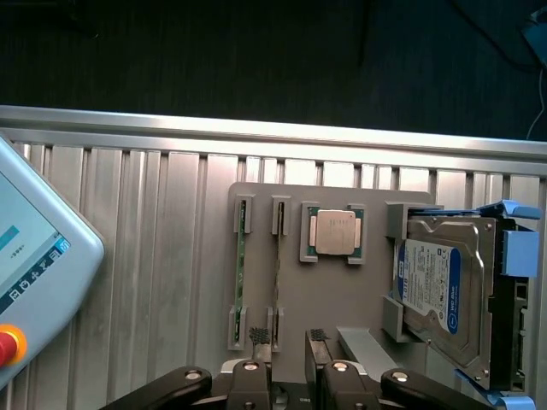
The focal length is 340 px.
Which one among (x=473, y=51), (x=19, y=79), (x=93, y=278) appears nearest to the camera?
(x=93, y=278)

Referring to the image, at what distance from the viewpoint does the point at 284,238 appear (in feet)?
1.107

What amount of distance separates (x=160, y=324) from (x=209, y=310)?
0.173 ft

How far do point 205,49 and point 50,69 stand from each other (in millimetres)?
547

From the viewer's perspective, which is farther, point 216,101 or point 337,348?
point 216,101

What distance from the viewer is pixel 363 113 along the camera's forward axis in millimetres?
1207

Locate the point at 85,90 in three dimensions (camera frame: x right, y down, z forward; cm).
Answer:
(-66.0, -41.8, 117.1)

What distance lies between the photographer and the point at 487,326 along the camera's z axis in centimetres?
19.5

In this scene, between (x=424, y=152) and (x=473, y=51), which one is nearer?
(x=424, y=152)

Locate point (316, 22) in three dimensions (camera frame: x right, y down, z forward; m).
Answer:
(0.159, -0.677, 1.213)

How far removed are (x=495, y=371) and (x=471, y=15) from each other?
1468mm

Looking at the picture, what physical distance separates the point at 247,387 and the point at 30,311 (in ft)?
0.976

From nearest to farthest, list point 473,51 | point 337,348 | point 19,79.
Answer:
point 337,348, point 19,79, point 473,51

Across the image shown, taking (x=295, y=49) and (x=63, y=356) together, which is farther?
(x=295, y=49)

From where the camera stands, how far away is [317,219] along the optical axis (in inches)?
12.82

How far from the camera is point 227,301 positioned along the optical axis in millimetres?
340

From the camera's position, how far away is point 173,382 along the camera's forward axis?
100mm

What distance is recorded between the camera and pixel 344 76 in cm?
120.9

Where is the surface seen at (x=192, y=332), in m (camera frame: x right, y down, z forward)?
(-0.081, 0.126, 0.341)

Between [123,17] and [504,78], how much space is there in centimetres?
141.4

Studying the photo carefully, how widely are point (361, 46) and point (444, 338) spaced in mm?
1210

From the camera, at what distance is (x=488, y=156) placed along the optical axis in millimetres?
354

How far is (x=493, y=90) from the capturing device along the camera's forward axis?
123.7cm
